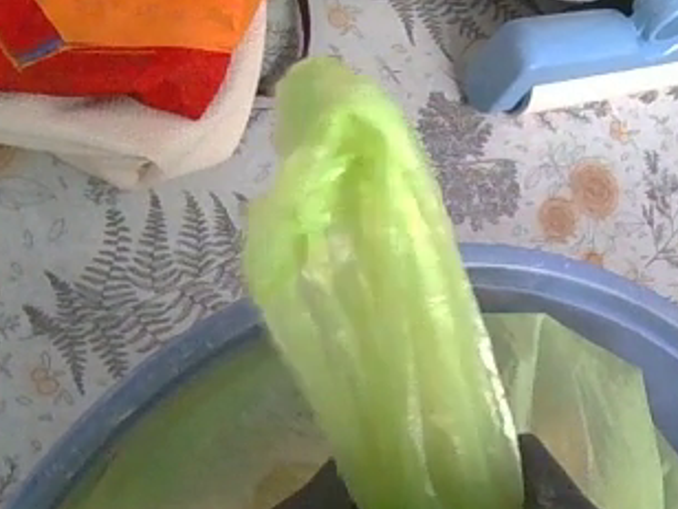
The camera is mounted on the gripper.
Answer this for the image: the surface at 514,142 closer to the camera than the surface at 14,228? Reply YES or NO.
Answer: NO.
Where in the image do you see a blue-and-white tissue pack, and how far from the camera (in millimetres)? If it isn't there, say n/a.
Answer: n/a
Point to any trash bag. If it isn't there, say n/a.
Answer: 362,252
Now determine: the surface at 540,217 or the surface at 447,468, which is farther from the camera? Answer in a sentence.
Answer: The surface at 540,217 is the more distant one.
